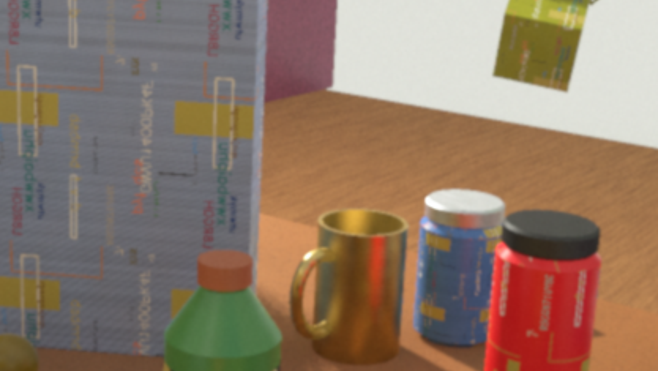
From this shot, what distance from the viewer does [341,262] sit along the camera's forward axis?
851 mm

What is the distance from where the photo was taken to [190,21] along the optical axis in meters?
0.80

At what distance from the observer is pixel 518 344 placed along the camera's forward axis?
71.2 cm

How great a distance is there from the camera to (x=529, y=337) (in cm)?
70.7

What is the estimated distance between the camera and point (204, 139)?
2.685 ft

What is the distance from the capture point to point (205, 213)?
2.732 feet

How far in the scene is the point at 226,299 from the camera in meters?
0.64

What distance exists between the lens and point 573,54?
3.535ft

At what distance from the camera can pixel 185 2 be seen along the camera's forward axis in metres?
0.79
